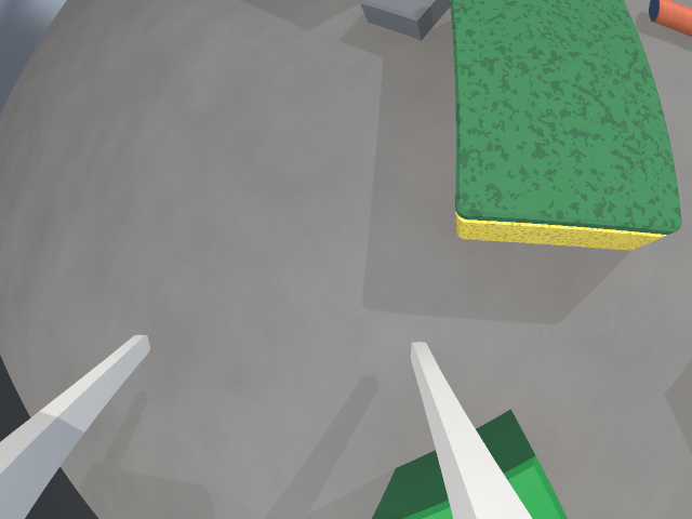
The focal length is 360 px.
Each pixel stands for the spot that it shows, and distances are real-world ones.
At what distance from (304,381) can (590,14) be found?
162 mm

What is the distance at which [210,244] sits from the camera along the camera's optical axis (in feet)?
0.48

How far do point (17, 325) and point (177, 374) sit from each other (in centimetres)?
20.1

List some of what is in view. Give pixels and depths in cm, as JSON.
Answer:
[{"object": "block", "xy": [406, 15], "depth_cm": 11.8}, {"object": "sponge", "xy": [558, 127], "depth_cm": 7.9}]

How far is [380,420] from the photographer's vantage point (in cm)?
11.4

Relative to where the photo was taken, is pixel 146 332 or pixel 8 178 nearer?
pixel 146 332

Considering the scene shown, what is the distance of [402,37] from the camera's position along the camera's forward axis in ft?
0.43

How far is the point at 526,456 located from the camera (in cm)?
6.4

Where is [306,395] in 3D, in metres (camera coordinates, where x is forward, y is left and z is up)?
(0.123, 0.014, -0.049)

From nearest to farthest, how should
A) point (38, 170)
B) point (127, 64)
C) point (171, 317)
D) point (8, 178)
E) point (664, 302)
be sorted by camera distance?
1. point (664, 302)
2. point (171, 317)
3. point (127, 64)
4. point (38, 170)
5. point (8, 178)

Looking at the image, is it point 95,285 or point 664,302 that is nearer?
point 664,302

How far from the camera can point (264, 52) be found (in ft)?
0.51

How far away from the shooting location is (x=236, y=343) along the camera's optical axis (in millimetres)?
134

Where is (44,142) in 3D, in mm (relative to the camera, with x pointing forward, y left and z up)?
(226, 264, 103)

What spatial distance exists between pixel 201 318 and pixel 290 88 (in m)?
0.11

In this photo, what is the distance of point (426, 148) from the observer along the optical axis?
0.402 feet

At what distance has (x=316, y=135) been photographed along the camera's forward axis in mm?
137

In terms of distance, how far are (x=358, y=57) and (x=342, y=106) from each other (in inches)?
1.01
